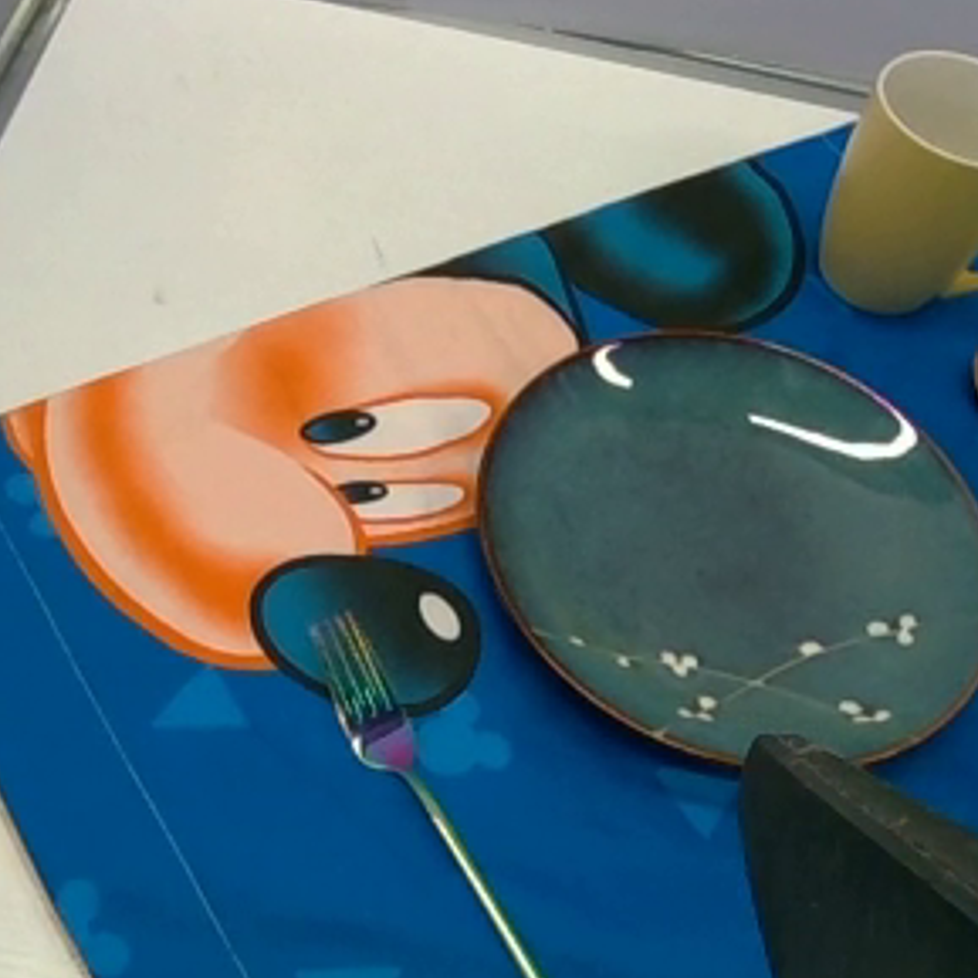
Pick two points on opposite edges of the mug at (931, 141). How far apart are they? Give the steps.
Physical size: about 11.4 cm
Edges: (908, 52), (972, 291)
Size in pixels = sqrt((972 - 908)^2 + (291 - 52)^2) = 247 px
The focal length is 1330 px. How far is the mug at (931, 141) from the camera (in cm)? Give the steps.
Distance from the camera = focal length * physical size / size in pixels = 1330 * 11.4 / 247 = 61.4 cm
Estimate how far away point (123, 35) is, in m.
0.693
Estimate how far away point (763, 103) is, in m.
0.726
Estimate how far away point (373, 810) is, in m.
0.469
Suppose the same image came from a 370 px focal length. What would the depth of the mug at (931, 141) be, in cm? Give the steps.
Distance from the camera = focal length * physical size / size in pixels = 370 * 11.4 / 247 = 17.1 cm
